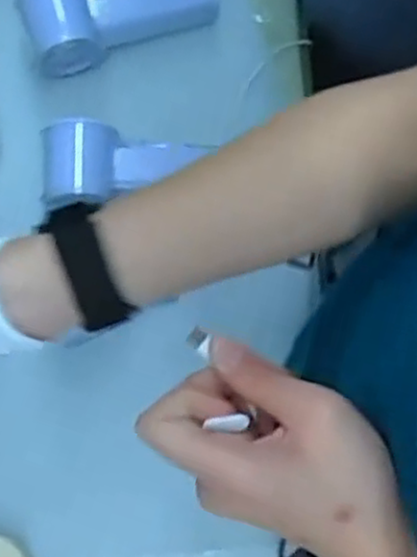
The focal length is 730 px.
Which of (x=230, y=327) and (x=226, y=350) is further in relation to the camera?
(x=230, y=327)

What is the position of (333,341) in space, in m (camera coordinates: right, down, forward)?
(0.067, 0.033, 0.400)

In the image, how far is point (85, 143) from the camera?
0.511 metres

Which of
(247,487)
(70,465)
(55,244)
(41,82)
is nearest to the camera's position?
(247,487)

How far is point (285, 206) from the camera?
33.7cm

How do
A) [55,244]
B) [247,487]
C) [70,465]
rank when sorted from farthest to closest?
[70,465] > [55,244] > [247,487]

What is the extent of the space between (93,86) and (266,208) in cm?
29.4

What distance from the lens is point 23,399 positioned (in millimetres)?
502

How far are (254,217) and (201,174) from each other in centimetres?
3.2

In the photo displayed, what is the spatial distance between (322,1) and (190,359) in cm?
28.8

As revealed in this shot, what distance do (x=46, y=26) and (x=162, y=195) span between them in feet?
0.916

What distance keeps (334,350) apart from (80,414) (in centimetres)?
20.3

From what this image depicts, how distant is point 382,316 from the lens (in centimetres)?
36.6

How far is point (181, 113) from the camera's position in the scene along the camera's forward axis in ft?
1.959

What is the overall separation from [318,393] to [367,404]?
60 mm

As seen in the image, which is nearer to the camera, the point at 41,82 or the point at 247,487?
the point at 247,487

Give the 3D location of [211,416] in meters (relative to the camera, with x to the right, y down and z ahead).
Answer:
(0.001, 0.054, 0.293)

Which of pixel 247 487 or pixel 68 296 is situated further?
pixel 68 296

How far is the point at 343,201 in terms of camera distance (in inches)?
13.23

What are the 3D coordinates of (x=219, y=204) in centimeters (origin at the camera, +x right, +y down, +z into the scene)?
(0.5, -3.4, 33.4)

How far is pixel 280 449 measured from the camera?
29.3cm

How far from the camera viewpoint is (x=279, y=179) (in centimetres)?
33.1

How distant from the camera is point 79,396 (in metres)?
0.513
